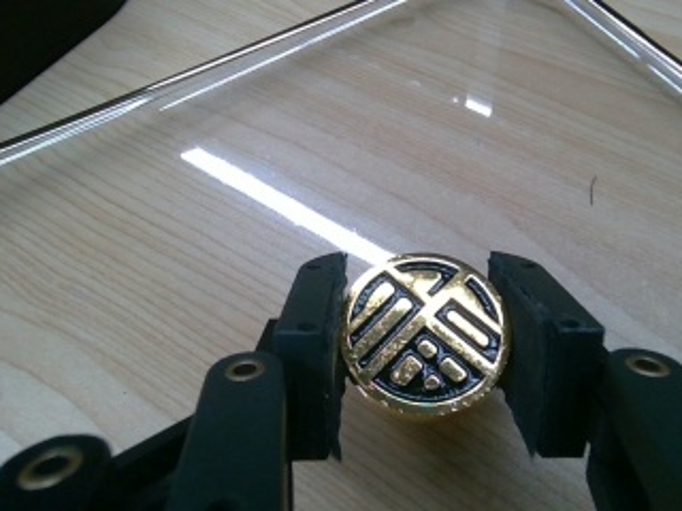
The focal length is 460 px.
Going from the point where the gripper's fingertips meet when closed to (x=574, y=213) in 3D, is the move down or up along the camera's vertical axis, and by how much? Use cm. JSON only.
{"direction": "up", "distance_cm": 2.1}

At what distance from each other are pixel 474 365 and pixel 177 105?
0.490ft

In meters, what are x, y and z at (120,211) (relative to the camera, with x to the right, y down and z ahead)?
(-0.071, -0.014, 0.155)

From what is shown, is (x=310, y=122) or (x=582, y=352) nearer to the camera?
(x=582, y=352)

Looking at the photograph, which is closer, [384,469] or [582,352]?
[582,352]

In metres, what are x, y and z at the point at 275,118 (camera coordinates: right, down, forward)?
(-0.023, -0.049, 0.166)

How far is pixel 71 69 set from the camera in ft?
0.633

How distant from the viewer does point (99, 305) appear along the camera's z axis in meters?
0.139

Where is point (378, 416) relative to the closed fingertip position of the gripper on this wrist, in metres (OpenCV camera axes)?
(-0.008, 0.031, 0.002)

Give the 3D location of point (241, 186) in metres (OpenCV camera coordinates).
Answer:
(-0.032, -0.023, 0.154)

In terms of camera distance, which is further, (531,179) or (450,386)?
(531,179)

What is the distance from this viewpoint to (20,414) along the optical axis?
127mm

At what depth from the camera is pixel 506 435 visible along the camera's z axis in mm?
108

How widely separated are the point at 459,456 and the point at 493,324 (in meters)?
0.047

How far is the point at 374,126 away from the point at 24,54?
0.138 meters

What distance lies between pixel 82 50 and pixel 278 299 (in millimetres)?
147

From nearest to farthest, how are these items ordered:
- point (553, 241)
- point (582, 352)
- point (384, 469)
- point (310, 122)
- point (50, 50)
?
point (582, 352) → point (384, 469) → point (553, 241) → point (310, 122) → point (50, 50)

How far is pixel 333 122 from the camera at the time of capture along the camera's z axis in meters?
0.162

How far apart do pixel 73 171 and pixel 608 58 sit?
7.67 inches

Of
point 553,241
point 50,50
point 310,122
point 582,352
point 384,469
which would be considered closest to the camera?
point 582,352

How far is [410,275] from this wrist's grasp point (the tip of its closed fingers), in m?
0.029

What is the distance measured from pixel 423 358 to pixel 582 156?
0.106m

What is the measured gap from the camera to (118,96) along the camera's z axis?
182 mm

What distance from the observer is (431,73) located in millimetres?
168

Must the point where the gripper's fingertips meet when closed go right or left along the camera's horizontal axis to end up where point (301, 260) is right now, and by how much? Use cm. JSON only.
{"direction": "left", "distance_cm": 2.9}

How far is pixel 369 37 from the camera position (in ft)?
0.594

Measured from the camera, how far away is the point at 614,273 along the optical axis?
4.87 inches
